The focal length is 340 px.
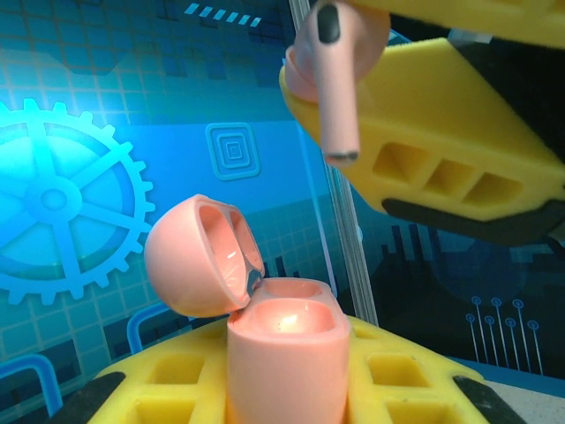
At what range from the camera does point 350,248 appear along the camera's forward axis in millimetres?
872

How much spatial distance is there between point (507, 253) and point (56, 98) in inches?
31.72

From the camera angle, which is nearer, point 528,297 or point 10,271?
point 10,271

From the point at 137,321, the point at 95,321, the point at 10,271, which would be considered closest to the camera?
the point at 10,271

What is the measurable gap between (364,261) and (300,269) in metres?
0.188

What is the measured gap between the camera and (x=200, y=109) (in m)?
0.663

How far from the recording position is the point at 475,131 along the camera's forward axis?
0.072 m

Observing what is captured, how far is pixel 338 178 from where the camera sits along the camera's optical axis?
0.857 meters

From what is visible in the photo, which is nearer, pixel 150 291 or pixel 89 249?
pixel 89 249

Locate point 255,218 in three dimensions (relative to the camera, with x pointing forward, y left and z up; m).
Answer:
(0.718, 0.056, -0.015)

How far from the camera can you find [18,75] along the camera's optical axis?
1.567ft

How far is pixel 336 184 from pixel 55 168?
592 millimetres

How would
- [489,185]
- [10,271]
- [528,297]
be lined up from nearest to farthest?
[489,185] → [10,271] → [528,297]

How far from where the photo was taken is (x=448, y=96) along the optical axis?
0.078 m

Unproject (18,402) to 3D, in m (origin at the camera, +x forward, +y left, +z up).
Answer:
(0.437, 0.337, -0.244)

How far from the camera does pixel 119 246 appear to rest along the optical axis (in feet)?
1.771

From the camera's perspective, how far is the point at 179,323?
58.7cm

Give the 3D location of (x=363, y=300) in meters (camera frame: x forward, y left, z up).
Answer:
(0.877, -0.206, -0.228)

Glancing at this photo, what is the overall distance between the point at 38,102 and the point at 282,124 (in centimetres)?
46.8

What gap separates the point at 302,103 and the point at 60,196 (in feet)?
1.761

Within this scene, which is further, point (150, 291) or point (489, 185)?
point (150, 291)

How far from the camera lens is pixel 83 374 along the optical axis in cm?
48.5

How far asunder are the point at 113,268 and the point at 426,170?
0.551 meters
